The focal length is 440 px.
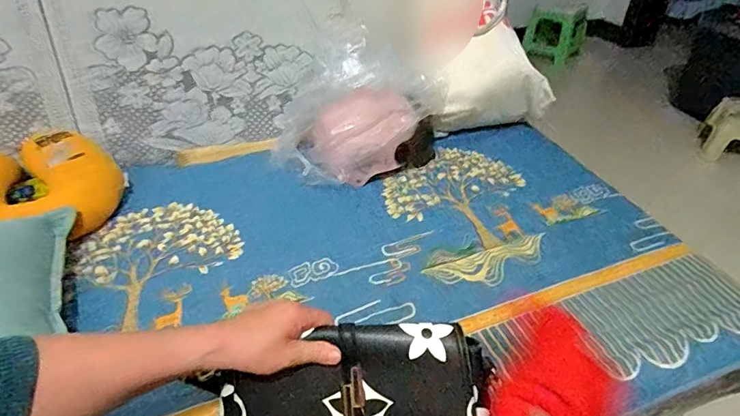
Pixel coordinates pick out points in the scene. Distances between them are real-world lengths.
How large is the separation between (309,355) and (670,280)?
0.621 m

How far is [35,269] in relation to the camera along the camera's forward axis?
0.667 m

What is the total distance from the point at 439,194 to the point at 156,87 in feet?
2.031

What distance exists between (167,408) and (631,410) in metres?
0.590

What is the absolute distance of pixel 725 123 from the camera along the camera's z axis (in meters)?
1.786

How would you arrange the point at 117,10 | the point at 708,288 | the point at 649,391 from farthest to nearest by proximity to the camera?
the point at 117,10, the point at 708,288, the point at 649,391

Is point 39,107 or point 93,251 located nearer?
point 93,251

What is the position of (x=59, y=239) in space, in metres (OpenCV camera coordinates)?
(-0.478, 0.049, 0.683)

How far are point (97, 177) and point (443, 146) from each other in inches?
27.49

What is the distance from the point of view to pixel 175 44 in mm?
898

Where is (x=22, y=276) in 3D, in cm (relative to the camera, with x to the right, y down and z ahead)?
(-51.6, 10.2, 66.1)

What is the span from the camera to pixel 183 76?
3.043ft

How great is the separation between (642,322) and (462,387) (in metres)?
0.366

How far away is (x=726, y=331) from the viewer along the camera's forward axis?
2.091ft

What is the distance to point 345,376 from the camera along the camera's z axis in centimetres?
46.4

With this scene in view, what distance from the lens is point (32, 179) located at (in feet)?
2.743

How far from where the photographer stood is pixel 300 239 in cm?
78.5

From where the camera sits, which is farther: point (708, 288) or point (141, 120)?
point (141, 120)

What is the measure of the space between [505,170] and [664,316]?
41.5cm

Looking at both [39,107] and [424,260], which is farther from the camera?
[39,107]

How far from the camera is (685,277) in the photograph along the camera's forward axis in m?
0.734

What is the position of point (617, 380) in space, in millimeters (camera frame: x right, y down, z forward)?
(323, 225, 580)

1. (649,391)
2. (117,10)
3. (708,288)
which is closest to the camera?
(649,391)
